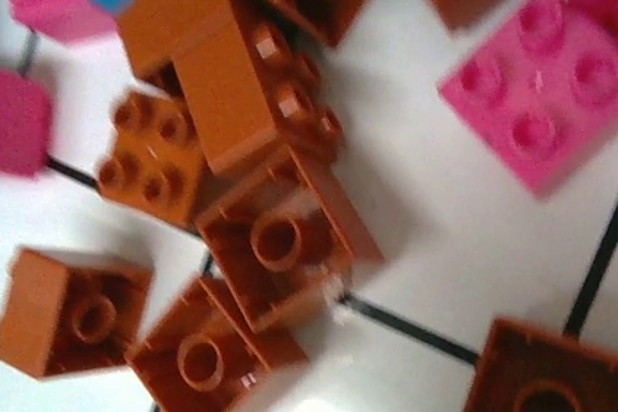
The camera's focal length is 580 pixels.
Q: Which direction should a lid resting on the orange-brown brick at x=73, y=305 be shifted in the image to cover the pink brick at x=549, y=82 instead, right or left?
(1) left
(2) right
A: 2
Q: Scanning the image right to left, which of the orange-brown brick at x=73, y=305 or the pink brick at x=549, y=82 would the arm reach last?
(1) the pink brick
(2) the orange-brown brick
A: 2
